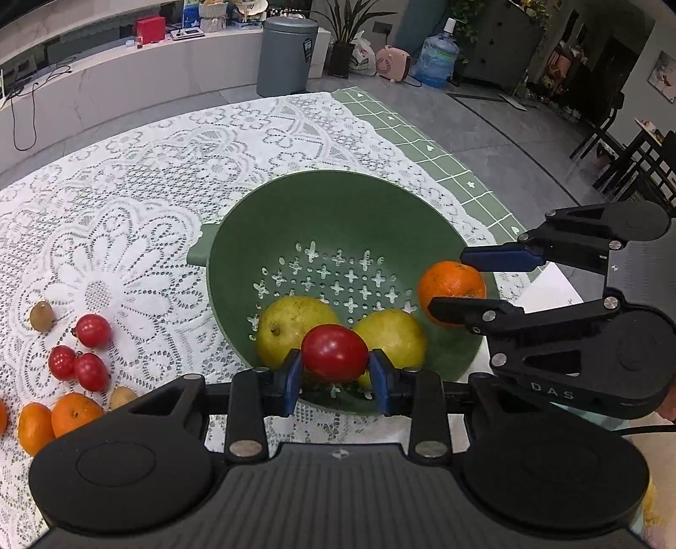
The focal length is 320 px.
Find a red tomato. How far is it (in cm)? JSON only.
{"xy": [334, 353], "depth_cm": 13.9}
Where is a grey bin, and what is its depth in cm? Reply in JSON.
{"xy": [287, 48], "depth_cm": 109.1}
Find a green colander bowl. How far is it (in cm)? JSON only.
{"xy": [350, 241], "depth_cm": 30.6}
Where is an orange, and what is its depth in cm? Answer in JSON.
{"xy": [447, 279], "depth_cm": 19.0}
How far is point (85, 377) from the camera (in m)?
0.171
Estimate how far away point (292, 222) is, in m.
0.271
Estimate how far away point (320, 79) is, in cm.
156.2
